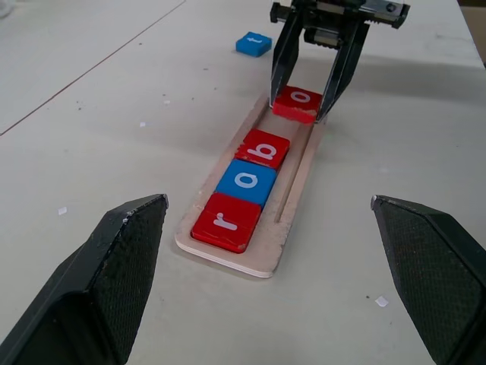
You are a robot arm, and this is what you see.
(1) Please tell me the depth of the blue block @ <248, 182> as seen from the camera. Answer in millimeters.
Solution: 188
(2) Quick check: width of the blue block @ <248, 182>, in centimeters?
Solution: 3.1
